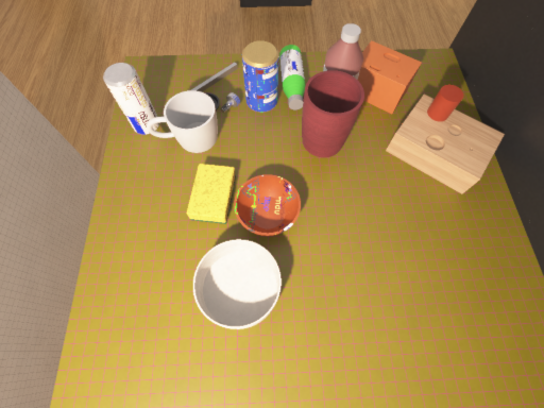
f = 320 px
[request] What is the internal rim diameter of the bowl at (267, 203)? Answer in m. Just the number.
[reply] 0.10
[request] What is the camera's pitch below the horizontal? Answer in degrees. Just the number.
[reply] 65
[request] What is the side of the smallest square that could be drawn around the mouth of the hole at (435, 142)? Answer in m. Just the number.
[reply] 0.03
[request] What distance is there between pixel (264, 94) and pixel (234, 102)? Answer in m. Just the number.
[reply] 0.07
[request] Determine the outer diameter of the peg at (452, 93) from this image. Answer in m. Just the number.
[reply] 0.04
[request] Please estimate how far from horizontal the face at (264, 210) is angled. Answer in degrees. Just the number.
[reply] 0
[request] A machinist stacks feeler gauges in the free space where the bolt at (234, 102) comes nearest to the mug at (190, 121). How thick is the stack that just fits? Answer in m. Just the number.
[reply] 0.03
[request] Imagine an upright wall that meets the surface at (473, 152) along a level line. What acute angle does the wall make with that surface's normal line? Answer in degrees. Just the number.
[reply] 1
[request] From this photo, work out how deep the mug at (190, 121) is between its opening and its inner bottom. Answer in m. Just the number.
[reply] 0.08
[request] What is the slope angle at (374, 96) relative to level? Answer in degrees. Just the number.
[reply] 90
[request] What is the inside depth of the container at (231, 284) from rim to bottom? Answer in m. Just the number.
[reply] 0.05
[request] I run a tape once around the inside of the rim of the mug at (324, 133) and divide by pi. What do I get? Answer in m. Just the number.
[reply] 0.09
